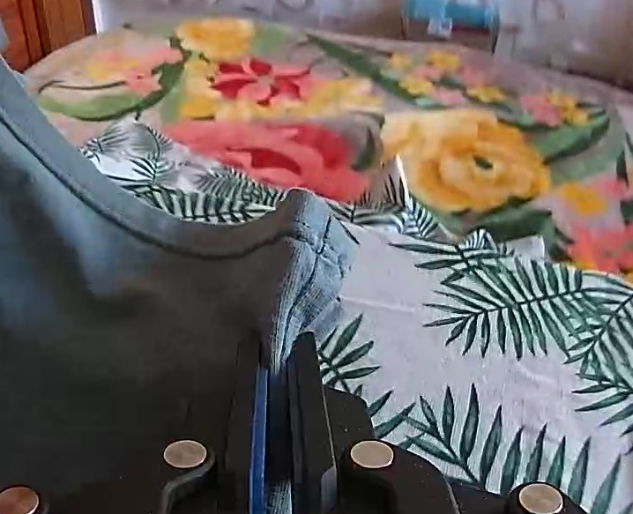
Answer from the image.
Please report the distance between the lens and the spot at (495, 79). Don't use digits. -> One hundred eight centimetres.
Checking: how far is the spot at (77, 75) from my camera right now? Don't use digits. -> Ninety-five centimetres.
By what amount is the spot at (610, 90) deeper than the spot at (383, 480)? Don't use digits. -> One hundred four centimetres.
Which is nearer to us in this shot, the spot at (333, 23) or the spot at (242, 93)? -> The spot at (242, 93).
Distance of the spot at (569, 30) from camera < 200 centimetres? True or false? -> True.
Measure the straight-line distance from the spot at (569, 30) to the spot at (242, 93). Don't use digits. -> One hundred twenty-six centimetres.
How far from the spot at (77, 75) is the spot at (610, 90)? Don't use digits. -> One hundred sixteen centimetres.
